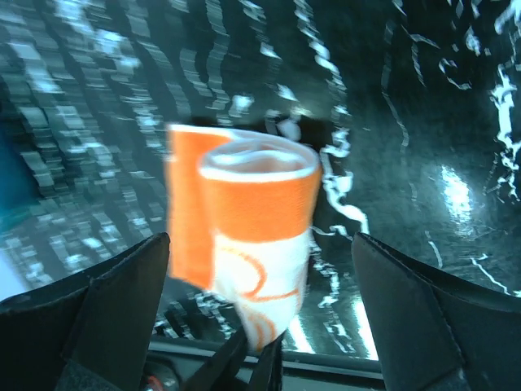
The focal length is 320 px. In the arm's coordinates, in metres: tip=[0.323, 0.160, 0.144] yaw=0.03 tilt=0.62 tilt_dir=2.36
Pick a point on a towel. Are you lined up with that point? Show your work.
Towel: at (242, 186)
Spot straight below the gripper: (316, 179)
Offset right in the picture ≈ -0.040 m
Offset up in the picture ≈ -0.001 m
Picture right, in the arm's axes = (cos(yaw), sin(yaw)) = (cos(0.03), sin(0.03)) = (1.000, 0.030)
Picture up, in the arm's axes = (-sin(yaw), cos(yaw)) = (-0.030, 1.000)
Move = offset right * picture right + offset up * picture up = -0.040 * (1.000, 0.030) + (-0.001) * (-0.030, 1.000) = (-0.040, -0.002) m
Target = tip + move = (0.323, 0.160) + (-0.040, -0.002) = (0.283, 0.158) m
Distance to move = sqrt((-0.040)^2 + (-0.002)^2) = 0.040 m
Lined up (within 0.02 m)? 0.040 >= 0.02, so no
